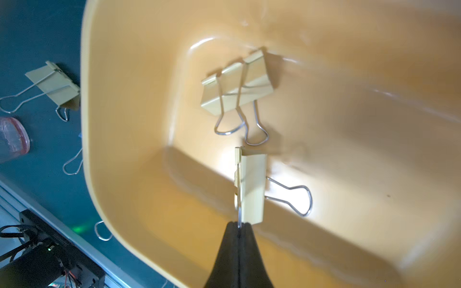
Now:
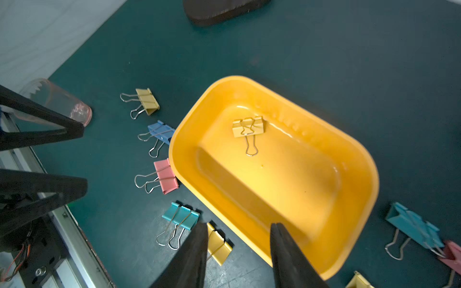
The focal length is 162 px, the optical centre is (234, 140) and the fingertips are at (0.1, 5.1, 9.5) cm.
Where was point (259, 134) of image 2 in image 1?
[264, 96]
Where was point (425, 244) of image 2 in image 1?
out of view
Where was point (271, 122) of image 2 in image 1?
[289, 55]
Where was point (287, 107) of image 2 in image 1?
out of view
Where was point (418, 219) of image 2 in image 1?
out of view
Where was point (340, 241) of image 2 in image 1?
out of view
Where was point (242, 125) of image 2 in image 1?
[221, 90]
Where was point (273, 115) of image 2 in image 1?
[291, 31]
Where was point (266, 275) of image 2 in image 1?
out of view
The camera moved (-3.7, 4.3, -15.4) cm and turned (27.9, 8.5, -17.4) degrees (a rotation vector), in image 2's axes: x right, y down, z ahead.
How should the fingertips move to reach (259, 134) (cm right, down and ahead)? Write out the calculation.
Same point in image 1: (264, 96)
Lens distortion: small
Corrected for the turn = (264, 96) rotated by (-27.9, -8.5, 17.4) degrees = (239, 183)
Shift in y = 183 - 134 = 49 px
Pixels from centre = 183 - 140 = 43 px
Depth = (focal length * move down - pixels from centre * move ahead) / shift = (162 * 4.3 - 43 * (-15.4)) / 49 = (696.6 - (-662.2)) / 49 = 1358.8 / 49 = 27.7 cm
Right of the camera = (x - centre x) * depth / focal length = (259 - 234) * 27.7 / 162 = 4.3 cm
Down from the camera = (y - centre y) * depth / focal length = (134 - 140) * 27.7 / 162 = -1.0 cm
Offset = (right, down, depth) - fingertips = (4.3, -1.0, 27.7) - (0.1, 5.1, 9.5) = (4.2, -6.1, 18.2) cm
Is that point where the fingertips would close? no
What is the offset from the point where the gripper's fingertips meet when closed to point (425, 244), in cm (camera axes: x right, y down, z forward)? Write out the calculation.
Same point in image 1: out of view, so can't triangulate
Depth by eye ≈ 19.9 cm
Right of the camera ≈ 23.5 cm
Down from the camera ≈ 12.0 cm
Offset = (right, down, depth) - fingertips = (23.5, 12.0, 19.9) - (0.1, 5.1, 9.5) = (23.4, 6.9, 10.4) cm
Is that point where the fingertips would close? no
